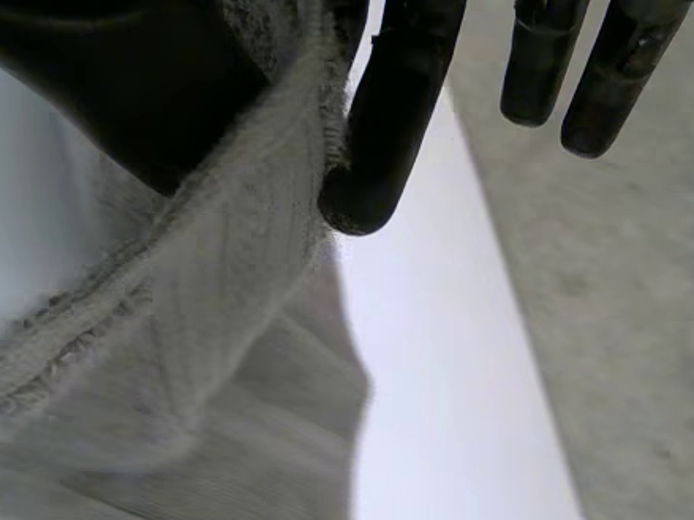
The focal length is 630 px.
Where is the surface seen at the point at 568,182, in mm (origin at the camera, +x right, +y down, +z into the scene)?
(257, -90, 726)

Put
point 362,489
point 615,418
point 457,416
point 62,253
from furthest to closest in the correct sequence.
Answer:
point 615,418 > point 457,416 > point 362,489 > point 62,253

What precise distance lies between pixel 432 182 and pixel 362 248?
0.623 feet

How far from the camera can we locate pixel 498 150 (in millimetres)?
782

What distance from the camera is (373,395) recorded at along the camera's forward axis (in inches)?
18.10

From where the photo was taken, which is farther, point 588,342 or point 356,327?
point 588,342

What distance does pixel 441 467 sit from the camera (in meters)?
0.499

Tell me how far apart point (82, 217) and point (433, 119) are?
0.511 meters

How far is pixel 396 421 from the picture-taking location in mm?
472

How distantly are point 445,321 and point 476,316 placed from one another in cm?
7.3

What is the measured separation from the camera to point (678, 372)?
643mm

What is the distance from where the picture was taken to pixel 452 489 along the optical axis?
500mm

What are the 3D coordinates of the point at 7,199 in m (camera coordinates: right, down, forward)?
(-0.164, -0.029, 0.299)

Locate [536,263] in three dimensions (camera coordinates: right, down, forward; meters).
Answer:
(0.227, 0.004, 0.744)

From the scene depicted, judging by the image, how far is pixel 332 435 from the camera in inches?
16.15

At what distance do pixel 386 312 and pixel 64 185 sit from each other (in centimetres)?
27.9

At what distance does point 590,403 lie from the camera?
2.281 ft

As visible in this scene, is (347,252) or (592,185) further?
(592,185)

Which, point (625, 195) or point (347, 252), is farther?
point (625, 195)

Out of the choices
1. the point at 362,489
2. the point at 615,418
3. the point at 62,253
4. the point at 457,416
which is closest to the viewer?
the point at 62,253

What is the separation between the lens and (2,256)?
28.8 centimetres

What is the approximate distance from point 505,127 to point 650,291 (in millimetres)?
263

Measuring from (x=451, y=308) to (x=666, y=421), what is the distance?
0.876 ft
